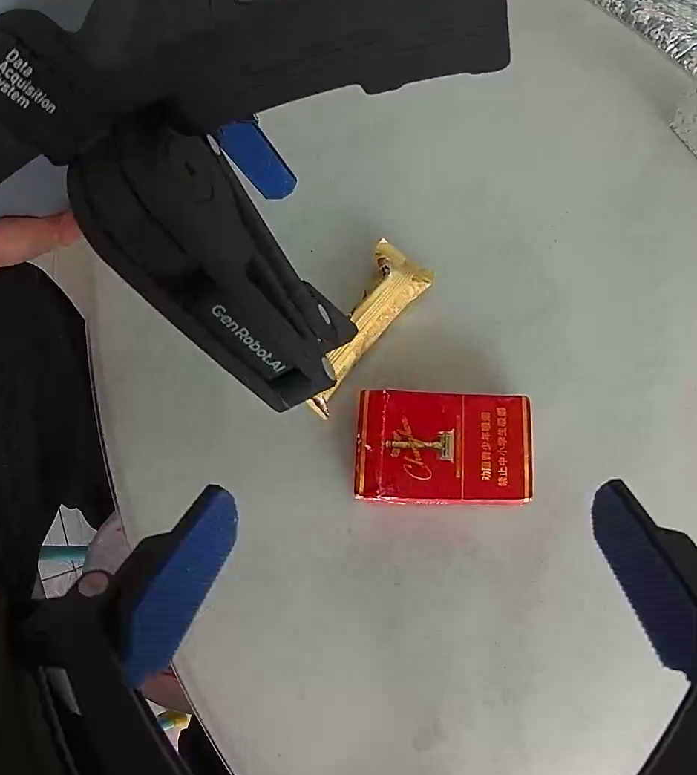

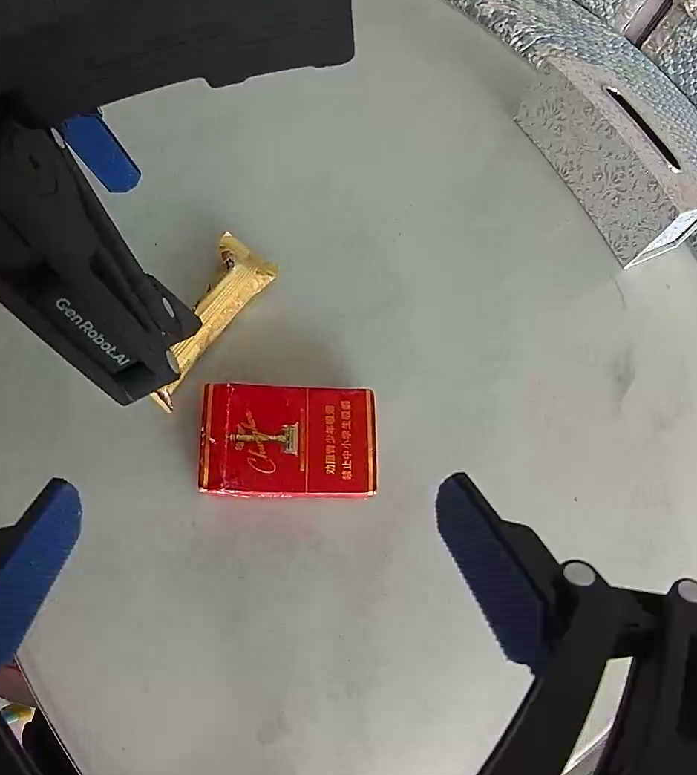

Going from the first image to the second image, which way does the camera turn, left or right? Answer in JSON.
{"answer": "right"}
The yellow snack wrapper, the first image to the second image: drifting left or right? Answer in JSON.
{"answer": "left"}
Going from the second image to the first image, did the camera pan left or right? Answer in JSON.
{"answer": "left"}
